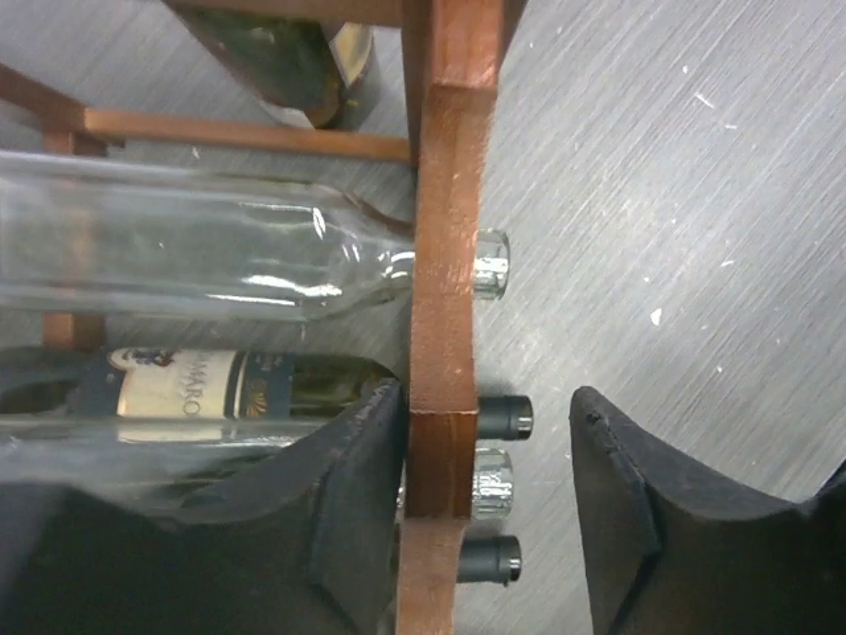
Vertical direction of the rack near 459,32 from the wine bottle near 201,386 in the frame: up
Compared with the wine bottle near 201,386, the rack near 459,32 sits to the right in the photo.
the rack near 459,32 is the destination; in depth from the camera, the wine bottle near 201,386 goes closer
